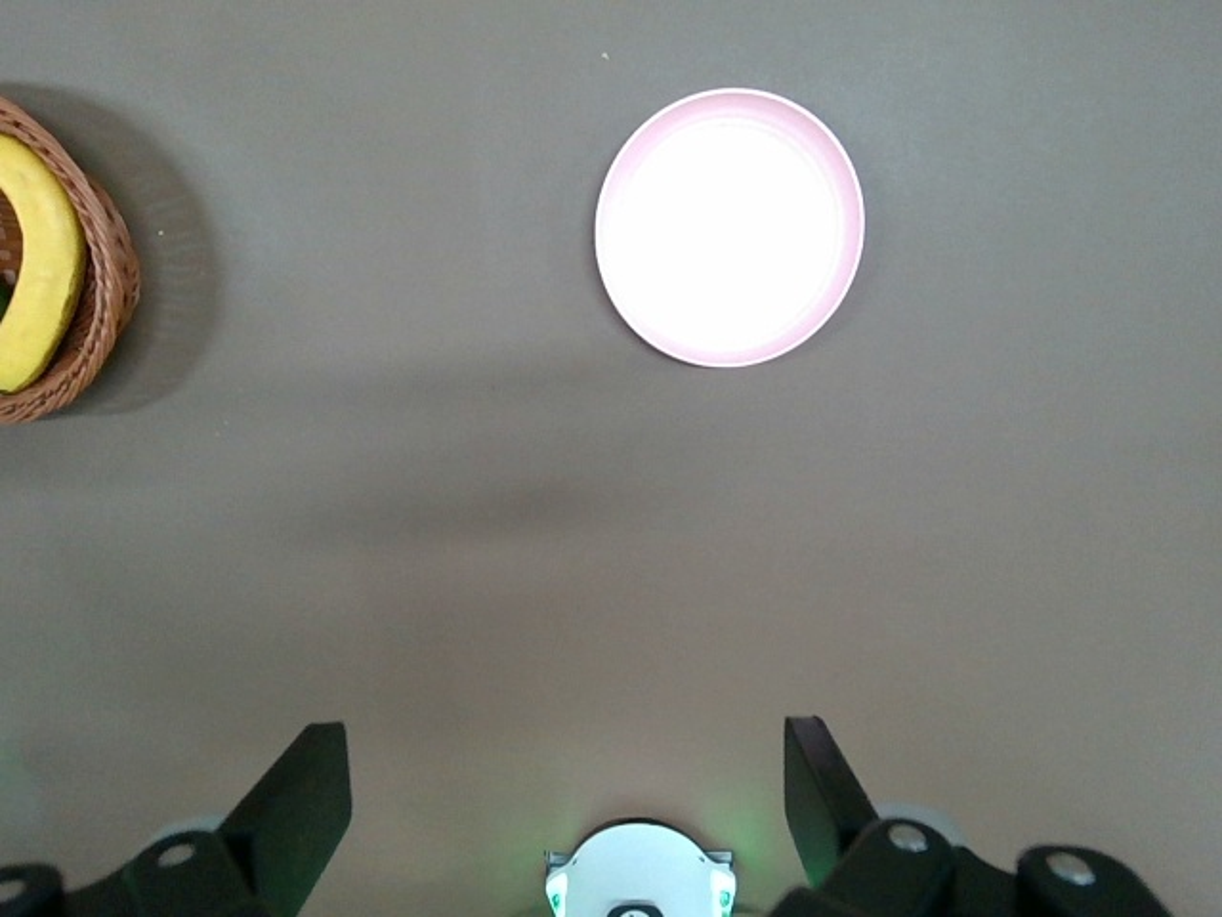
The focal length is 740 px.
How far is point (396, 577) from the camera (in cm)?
65.3
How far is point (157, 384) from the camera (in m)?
0.617
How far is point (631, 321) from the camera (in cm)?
56.4
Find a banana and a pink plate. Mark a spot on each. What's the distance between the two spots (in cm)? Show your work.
Banana: pixel (41, 310), depth ≈ 53.1 cm
Pink plate: pixel (732, 211), depth ≈ 54.9 cm
Offset in the image plane ≈ 51.0 cm
Depth offset = 54.9 - 53.1 = 1.8 cm
Total distance = √(offset in the image plane² + depth offset²) = √(51.0² + 1.8²) = 51.0 cm
